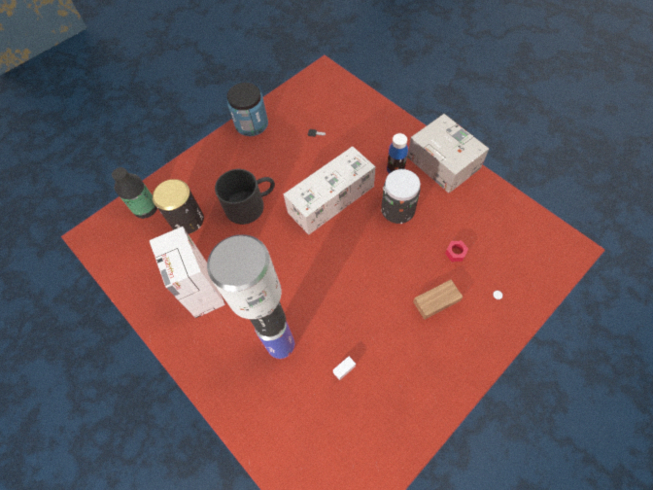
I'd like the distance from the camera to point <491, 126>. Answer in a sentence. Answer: It's roughly 192.4 cm from the lens.
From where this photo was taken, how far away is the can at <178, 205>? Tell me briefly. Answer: Estimated at 89.5 cm.
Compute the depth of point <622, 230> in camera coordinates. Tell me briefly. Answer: 166.2 cm from the camera.
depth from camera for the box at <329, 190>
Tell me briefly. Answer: Roughly 93.4 cm.
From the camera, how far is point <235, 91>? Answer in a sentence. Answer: That's 104.0 cm.
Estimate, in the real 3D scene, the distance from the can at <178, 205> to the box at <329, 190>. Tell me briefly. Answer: roughly 30.5 cm
